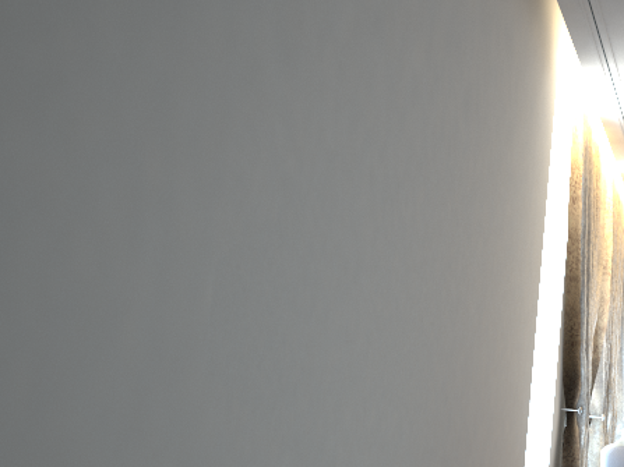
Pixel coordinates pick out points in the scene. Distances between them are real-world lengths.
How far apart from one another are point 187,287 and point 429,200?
2.74 metres

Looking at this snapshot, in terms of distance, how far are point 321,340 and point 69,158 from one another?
1.92 metres

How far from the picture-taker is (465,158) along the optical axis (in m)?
6.79

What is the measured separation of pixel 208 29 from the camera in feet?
11.6

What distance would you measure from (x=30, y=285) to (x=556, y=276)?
865cm

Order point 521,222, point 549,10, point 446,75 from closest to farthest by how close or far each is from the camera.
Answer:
point 446,75 < point 521,222 < point 549,10

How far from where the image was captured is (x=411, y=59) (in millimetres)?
5603

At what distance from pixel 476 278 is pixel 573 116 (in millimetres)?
4134

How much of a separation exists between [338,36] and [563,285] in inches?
265

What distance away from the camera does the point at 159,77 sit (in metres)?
3.28

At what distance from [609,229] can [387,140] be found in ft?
26.9

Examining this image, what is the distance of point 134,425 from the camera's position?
3236mm

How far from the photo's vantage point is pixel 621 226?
47.1 feet

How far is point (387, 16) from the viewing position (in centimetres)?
521

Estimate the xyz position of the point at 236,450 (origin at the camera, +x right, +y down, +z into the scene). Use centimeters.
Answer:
(-23, 68, 389)

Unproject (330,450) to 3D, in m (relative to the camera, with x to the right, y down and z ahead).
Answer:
(0.07, 0.84, 4.78)

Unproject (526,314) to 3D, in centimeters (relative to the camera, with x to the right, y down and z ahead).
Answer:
(159, 60, 908)

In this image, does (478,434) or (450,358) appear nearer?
(450,358)

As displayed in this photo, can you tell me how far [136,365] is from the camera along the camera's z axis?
323cm

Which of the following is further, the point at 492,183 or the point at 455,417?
the point at 492,183

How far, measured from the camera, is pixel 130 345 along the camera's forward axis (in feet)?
10.5

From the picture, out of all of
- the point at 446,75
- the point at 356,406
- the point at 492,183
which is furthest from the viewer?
the point at 492,183

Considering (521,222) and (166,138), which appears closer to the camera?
(166,138)
